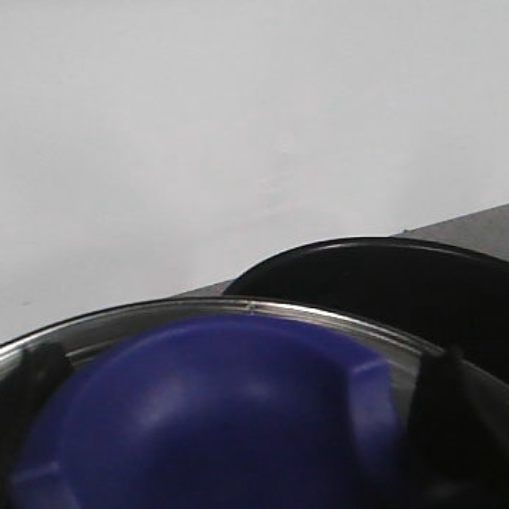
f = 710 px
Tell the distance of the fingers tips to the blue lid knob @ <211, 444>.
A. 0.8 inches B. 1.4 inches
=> A
